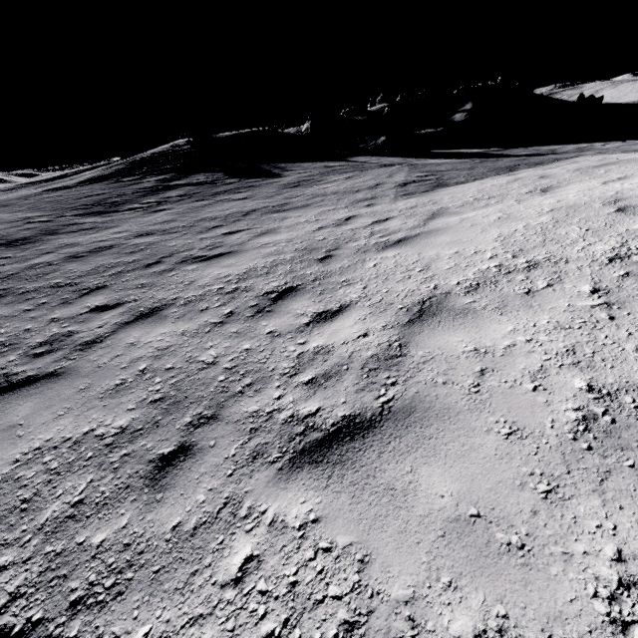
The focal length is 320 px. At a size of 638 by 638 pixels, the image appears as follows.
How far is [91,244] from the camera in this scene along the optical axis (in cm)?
913

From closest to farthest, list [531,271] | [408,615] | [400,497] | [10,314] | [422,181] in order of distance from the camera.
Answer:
1. [408,615]
2. [400,497]
3. [531,271]
4. [10,314]
5. [422,181]

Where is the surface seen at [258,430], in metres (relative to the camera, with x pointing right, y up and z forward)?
(-0.50, -0.93, 2.67)

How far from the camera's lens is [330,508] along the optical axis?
1.92m

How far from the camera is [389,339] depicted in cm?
321

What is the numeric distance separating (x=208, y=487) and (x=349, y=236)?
17.8ft

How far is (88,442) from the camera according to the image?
287 cm

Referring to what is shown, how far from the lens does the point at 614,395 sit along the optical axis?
6.57 ft

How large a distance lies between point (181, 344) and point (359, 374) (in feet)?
7.85

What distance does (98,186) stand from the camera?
714 inches

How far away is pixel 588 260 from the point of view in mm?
3346

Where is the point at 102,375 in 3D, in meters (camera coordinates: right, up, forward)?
(-2.53, -0.66, 3.73)

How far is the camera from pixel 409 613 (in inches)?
56.1

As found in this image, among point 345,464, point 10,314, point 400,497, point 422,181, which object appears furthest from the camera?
point 422,181

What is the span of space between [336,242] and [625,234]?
13.9 ft

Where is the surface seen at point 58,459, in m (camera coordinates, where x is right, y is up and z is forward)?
(-2.25, -1.21, 2.75)

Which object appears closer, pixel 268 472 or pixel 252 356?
pixel 268 472

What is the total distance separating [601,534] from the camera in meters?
1.47

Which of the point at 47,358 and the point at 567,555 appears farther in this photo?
the point at 47,358

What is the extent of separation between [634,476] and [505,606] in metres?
0.95

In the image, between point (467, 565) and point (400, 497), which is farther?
point (400, 497)

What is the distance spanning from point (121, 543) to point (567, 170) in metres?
10.2

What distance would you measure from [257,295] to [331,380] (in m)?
2.40
